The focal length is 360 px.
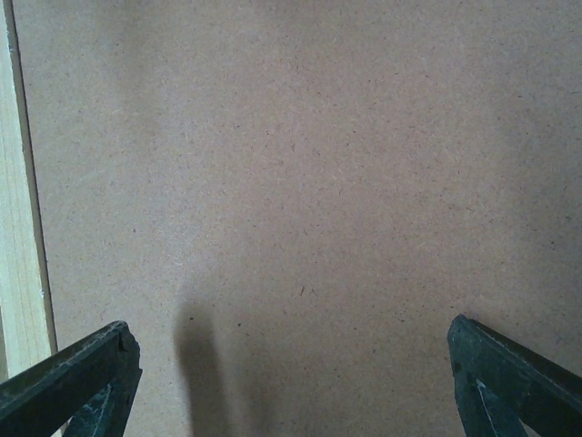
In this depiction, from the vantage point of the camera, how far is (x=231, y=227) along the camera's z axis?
0.117 metres

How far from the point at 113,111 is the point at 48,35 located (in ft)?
0.143

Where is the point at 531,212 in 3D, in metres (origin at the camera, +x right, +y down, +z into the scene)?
(0.069, -0.002, 0.102)

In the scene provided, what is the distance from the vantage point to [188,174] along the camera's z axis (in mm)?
121

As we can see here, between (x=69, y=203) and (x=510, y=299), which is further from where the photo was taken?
(x=69, y=203)

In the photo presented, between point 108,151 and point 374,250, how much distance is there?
0.324ft

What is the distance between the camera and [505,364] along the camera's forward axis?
7.0 centimetres

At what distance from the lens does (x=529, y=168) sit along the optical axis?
0.103 metres

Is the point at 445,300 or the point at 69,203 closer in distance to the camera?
the point at 445,300

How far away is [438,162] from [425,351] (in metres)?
0.056

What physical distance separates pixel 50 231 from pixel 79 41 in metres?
0.072

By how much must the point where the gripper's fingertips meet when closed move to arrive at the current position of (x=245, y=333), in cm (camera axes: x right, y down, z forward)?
(-1.6, 0.3, 1.7)

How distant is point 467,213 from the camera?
0.344 ft

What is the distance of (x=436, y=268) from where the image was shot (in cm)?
10.5

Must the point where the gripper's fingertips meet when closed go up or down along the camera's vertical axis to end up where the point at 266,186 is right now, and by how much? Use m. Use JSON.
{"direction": "up", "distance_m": 0.044}

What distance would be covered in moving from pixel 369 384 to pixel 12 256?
0.131 m

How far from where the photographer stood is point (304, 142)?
115mm

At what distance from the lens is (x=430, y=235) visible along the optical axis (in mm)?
106

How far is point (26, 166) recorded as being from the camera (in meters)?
0.130

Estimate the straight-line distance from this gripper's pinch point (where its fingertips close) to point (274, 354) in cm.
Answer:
1.9

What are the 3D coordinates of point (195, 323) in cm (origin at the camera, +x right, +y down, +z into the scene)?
(-3.2, 3.4, 11.6)

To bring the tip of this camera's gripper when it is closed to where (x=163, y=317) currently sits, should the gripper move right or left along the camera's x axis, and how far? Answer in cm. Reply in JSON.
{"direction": "left", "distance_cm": 4.3}

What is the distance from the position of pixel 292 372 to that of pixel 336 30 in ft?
0.365

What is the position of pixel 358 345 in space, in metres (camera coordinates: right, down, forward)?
(0.020, 0.038, 0.107)

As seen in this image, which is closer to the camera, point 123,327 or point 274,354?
point 123,327
